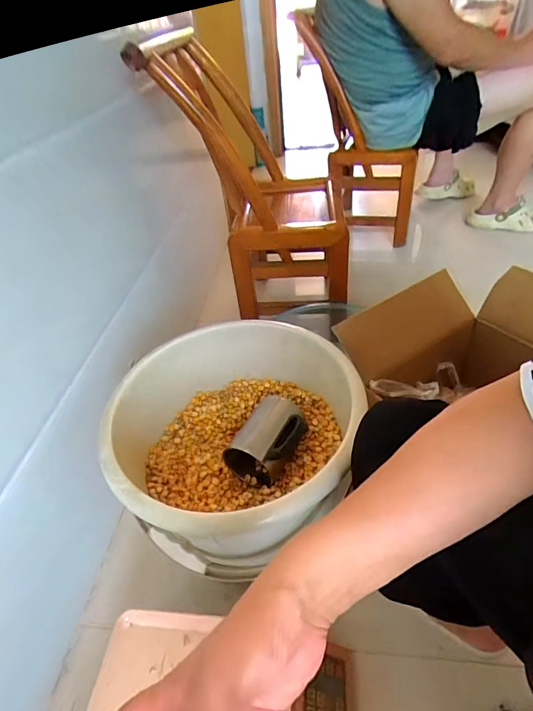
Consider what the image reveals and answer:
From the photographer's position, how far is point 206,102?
97.3 cm

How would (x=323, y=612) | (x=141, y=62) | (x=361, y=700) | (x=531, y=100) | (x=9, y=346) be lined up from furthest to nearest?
(x=9, y=346), (x=531, y=100), (x=141, y=62), (x=361, y=700), (x=323, y=612)

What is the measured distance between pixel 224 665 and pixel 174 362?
1.558 feet

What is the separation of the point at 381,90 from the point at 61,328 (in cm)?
126.8

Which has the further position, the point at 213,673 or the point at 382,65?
the point at 382,65

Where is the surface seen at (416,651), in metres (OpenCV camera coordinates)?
(0.212, 0.417, 0.568)

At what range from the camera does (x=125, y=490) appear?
0.447 m

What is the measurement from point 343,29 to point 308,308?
719 millimetres

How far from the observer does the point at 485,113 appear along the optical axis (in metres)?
1.098

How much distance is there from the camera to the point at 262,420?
0.575 meters

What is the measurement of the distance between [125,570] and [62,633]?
130 millimetres

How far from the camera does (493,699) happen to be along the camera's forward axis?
1.708ft

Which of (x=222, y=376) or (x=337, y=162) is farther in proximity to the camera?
(x=337, y=162)

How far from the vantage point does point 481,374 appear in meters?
0.786

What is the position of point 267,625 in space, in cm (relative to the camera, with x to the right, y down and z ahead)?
(0.0, 14.9, 22.1)

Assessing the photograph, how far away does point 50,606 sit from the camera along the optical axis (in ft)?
2.238

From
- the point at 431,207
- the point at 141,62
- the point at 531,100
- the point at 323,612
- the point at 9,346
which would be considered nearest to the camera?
the point at 323,612

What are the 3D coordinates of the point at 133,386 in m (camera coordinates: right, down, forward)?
(-0.200, 0.047, 0.607)

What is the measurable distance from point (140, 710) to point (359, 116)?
134.5cm

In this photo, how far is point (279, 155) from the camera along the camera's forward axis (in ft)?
7.157

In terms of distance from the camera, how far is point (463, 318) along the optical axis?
680 mm

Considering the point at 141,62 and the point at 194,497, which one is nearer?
the point at 194,497

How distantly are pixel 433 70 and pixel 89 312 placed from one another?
1.289 m
